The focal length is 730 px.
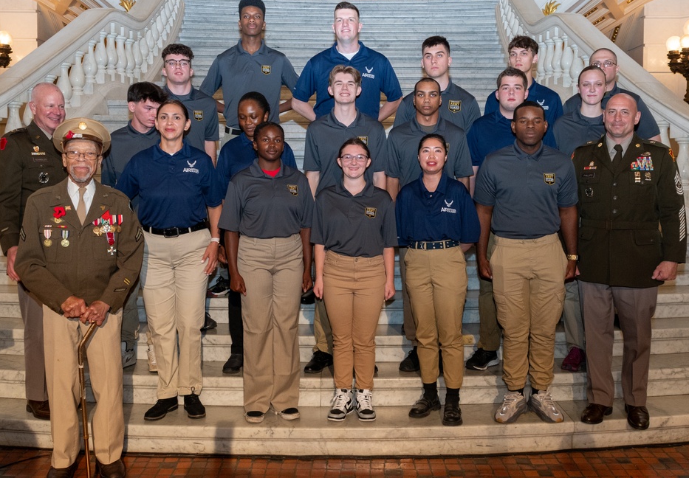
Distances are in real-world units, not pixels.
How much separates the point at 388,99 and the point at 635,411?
3.05 m

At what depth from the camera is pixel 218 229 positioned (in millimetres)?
4944

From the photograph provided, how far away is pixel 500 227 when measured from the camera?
4.90 meters

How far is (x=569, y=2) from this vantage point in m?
15.3

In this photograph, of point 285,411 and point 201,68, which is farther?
point 201,68

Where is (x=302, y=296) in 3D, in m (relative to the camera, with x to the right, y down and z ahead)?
(-0.34, 0.46, 5.80)

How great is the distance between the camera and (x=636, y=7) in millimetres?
12654

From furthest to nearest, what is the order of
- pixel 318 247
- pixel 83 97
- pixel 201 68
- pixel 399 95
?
pixel 201 68
pixel 83 97
pixel 399 95
pixel 318 247

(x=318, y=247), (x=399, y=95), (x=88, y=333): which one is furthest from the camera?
(x=399, y=95)

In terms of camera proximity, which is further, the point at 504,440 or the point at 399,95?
the point at 399,95

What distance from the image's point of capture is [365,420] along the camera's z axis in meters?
4.88

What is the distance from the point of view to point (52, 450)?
4.82 metres

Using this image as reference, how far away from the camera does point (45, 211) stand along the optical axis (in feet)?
13.6

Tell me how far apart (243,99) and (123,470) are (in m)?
2.56

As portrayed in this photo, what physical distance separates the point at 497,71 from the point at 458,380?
20.0 ft

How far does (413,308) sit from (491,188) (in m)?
0.97

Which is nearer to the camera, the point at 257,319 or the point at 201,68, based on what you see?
the point at 257,319

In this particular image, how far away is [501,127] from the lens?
549 cm

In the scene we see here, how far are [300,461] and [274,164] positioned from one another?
6.36 feet

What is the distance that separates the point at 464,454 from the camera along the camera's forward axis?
4796 mm

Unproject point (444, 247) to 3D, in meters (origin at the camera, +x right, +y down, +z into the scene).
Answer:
(0.66, 0.06, 4.82)

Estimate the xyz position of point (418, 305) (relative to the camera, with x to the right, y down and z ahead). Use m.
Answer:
(0.49, 0.44, 4.86)

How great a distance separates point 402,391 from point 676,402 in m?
1.99
